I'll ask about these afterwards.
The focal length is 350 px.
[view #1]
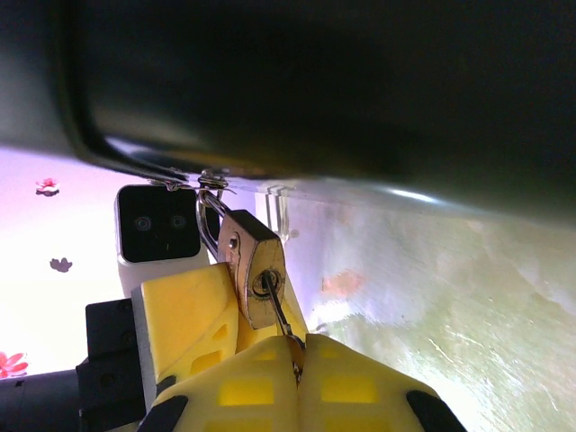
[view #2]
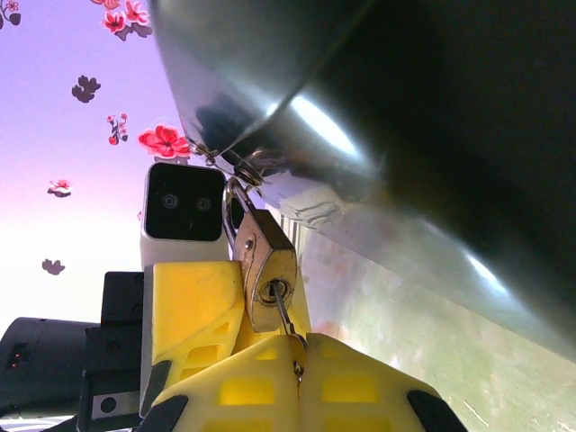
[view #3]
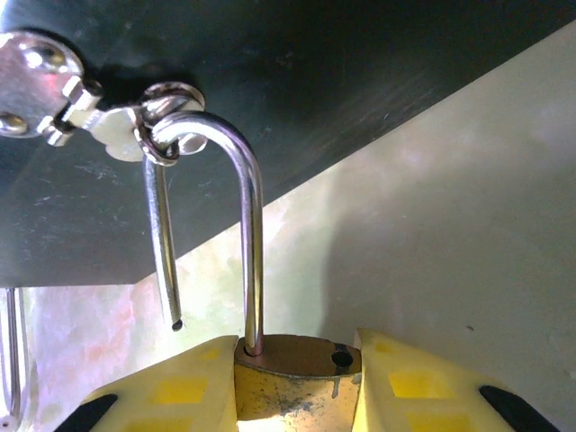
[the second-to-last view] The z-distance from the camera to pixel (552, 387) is fourteen centimetres.
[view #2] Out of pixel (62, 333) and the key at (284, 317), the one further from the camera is pixel (62, 333).
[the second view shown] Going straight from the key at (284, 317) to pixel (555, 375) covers twelve centimetres.
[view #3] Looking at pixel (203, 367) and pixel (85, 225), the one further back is pixel (85, 225).
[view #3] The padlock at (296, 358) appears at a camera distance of eight centimetres.
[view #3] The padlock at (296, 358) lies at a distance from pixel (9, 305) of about thirty-one centimetres.
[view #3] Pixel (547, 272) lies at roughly seven centimetres from the camera.
